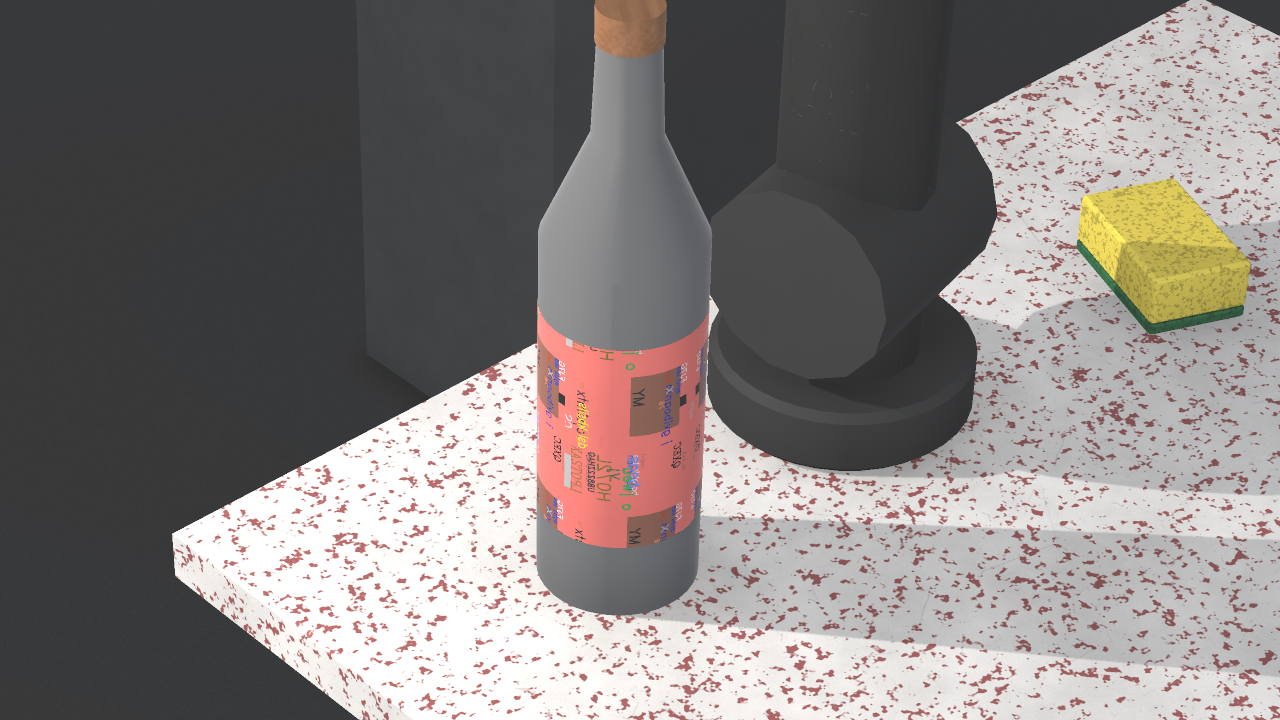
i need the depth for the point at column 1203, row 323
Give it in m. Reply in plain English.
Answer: The camera is 1.75 m from the point at column 1203, row 323.
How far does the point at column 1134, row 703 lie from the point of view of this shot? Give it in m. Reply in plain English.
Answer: It's roughly 1.51 m from the lens.
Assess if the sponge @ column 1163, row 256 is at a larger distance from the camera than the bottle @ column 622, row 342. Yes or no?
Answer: Yes.
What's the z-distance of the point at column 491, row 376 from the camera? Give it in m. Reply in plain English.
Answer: The camera is 1.70 m from the point at column 491, row 376.
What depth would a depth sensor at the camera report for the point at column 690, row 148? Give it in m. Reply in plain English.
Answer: It's 3.58 m away.
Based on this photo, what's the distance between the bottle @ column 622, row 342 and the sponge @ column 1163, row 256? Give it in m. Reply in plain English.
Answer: The distance is about 0.40 m.
